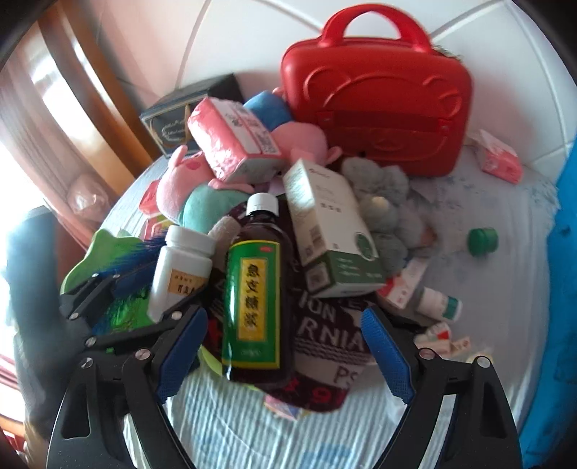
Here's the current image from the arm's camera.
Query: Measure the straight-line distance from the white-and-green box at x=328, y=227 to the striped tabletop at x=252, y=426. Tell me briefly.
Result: Roughly 27.0 cm in a straight line.
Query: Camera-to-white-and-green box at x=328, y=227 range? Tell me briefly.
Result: About 19.0 cm from the camera.
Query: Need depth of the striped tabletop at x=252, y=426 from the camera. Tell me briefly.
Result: The camera is 22.2 cm from the striped tabletop at x=252, y=426.
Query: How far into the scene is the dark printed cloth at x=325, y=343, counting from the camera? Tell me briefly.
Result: Close to 16.9 cm.
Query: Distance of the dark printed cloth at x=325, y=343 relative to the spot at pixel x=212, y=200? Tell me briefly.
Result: Close to 17.6 cm.
